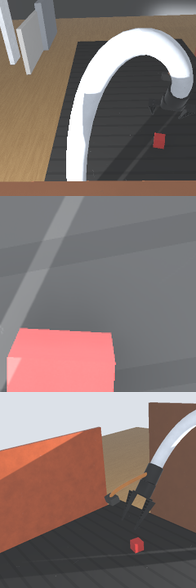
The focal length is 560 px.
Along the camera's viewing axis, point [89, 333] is 24 cm out.
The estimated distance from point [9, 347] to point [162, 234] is 8 cm.
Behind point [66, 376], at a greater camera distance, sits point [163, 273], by 3 cm.
